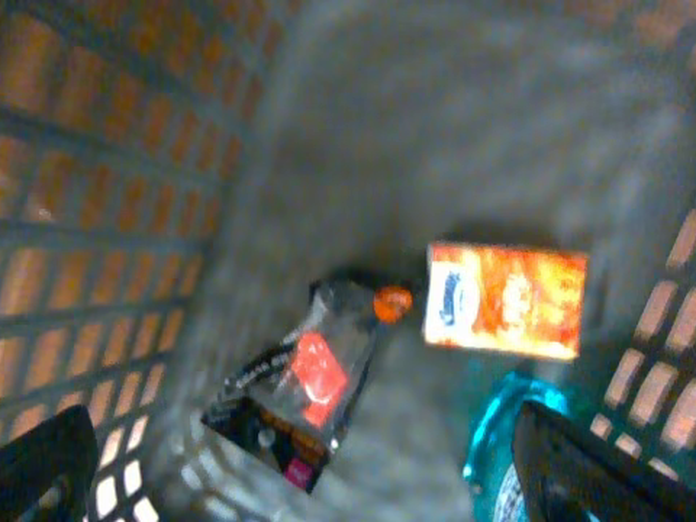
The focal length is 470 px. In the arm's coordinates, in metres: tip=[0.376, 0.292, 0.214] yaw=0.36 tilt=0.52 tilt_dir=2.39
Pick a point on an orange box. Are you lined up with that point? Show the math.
Orange box: at (508, 296)
Where the gripper would land: (379, 324)
Offset right in the picture ≈ 0.063 m
Offset up in the picture ≈ 0.018 m
Picture right, in the arm's axes = (cos(yaw), sin(yaw)) = (cos(0.36), sin(0.36)) = (0.936, 0.352)
Picture up, in the arm's axes = (-sin(yaw), cos(yaw)) = (-0.352, 0.936)
Move = offset right · picture right + offset up · picture up = 0.063 · (0.936, 0.352) + 0.018 · (-0.352, 0.936) = (0.053, 0.039) m
Target = tip + move = (0.376, 0.292) + (0.053, 0.039) = (0.429, 0.331) m
Length of the move = √(0.053² + 0.039²) = 0.066 m
Lined up (within 0.02 m)? 0.066 ≥ 0.02, so no
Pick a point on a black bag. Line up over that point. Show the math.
Black bag: at (299, 380)
Where the gripper would land: (379, 324)
Offset right in the picture ≈ -0.044 m
Offset up in the picture ≈ -0.032 m
Picture right, in the arm's axes = (cos(yaw), sin(yaw)) = (cos(0.36), sin(0.36)) = (0.936, 0.352)
Picture up, in the arm's axes = (-sin(yaw), cos(yaw)) = (-0.352, 0.936)
Move = offset right · picture right + offset up · picture up = -0.044 · (0.936, 0.352) + (-0.032) · (-0.352, 0.936) = (-0.030, -0.045) m
Target = tip + move = (0.376, 0.292) + (-0.030, -0.045) = (0.346, 0.247) m
Length of the move = √((-0.030)² + (-0.045)²) = 0.054 m
Lined up before the move (within 0.02 m)? 0.054 ≥ 0.02, so no
